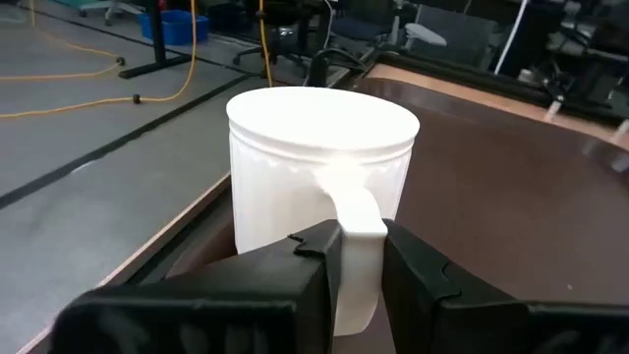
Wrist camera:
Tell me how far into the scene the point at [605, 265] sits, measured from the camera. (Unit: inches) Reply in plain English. The camera is 9.3 inches from the point at [605, 265].
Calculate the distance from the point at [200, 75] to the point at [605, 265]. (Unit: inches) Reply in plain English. About 113.1 inches.
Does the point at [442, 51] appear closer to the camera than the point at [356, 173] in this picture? no
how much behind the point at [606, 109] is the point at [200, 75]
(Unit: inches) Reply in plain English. 84.5 inches.
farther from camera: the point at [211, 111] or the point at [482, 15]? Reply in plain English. I'd go with the point at [211, 111].
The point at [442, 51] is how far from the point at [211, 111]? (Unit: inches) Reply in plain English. approx 58.9 inches
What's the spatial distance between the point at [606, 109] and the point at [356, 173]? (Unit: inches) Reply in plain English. roughly 24.7 inches
